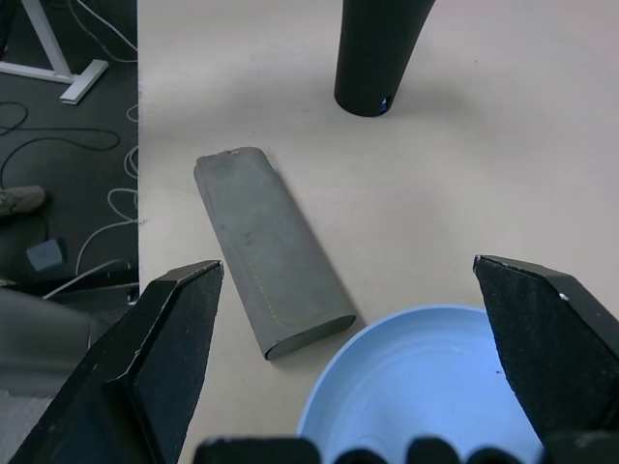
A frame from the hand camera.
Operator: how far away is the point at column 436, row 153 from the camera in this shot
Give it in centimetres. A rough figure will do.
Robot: 34
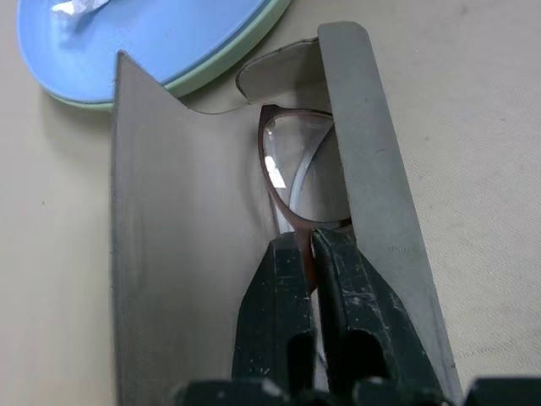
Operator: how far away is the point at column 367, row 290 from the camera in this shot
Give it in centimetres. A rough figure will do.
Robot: 7
